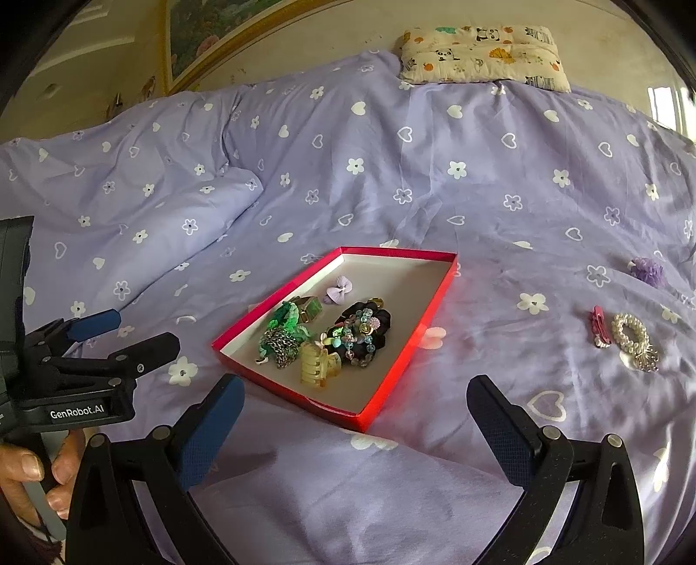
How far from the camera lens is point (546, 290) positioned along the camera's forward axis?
28.4 cm

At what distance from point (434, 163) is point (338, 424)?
546 millimetres

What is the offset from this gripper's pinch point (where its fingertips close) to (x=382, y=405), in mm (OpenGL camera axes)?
(22, -50, -73)

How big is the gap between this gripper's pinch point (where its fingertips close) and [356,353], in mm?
126

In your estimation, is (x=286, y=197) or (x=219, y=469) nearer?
(x=219, y=469)

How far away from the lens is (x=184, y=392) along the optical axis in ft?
0.775

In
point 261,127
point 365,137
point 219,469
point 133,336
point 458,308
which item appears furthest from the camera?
point 261,127

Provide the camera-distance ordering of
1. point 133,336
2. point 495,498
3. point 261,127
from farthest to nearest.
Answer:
point 261,127, point 133,336, point 495,498

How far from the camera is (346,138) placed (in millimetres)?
571

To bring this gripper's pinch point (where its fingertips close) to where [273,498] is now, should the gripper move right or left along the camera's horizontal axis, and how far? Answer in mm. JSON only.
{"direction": "left", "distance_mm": 47}

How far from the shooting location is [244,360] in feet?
0.947

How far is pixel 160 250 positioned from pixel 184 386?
1.466 ft

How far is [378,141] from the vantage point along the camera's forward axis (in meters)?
0.551

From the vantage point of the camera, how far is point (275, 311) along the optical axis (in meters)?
0.365

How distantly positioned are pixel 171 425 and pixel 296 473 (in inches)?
6.07

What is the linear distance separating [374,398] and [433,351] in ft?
0.303

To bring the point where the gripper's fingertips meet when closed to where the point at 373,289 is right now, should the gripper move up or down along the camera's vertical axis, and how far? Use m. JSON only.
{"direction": "up", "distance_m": 0.049}

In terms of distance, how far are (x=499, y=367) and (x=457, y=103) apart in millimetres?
583

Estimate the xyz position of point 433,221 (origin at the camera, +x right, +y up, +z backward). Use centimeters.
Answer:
(15.9, 15.1, -49.8)

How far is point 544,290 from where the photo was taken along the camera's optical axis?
28.4cm

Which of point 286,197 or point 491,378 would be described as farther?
point 286,197

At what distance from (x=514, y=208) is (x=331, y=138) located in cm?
46.4

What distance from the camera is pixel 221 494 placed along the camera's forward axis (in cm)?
12.3

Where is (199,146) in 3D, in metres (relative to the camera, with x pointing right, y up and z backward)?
(-0.555, 0.545, -0.730)

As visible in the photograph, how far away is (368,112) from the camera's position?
527mm

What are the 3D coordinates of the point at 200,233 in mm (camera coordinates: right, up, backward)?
(-408, 173, -614)
